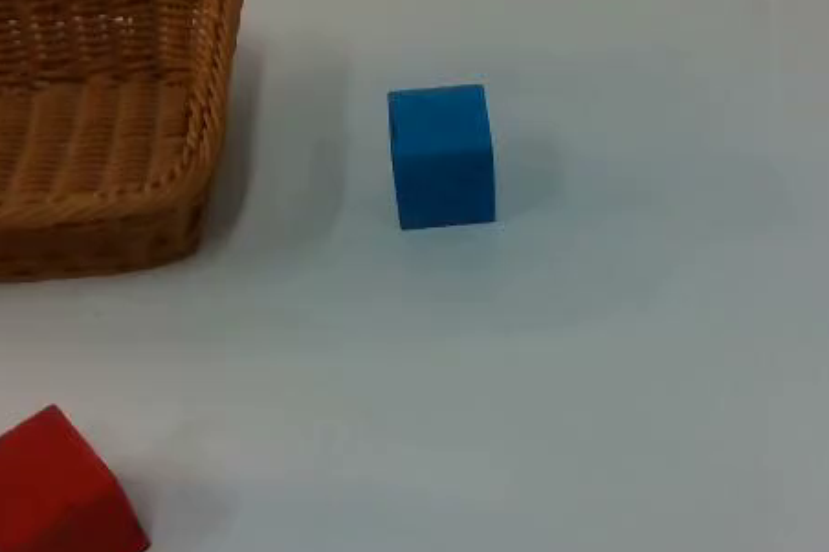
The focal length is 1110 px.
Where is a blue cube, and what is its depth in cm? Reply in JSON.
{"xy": [442, 145], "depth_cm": 53.0}
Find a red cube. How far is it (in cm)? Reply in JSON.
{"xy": [39, 494], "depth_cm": 41.4}
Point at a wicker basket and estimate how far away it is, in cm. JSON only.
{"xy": [68, 90], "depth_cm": 63.0}
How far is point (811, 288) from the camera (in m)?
0.526
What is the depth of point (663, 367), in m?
0.499
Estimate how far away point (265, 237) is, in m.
0.565
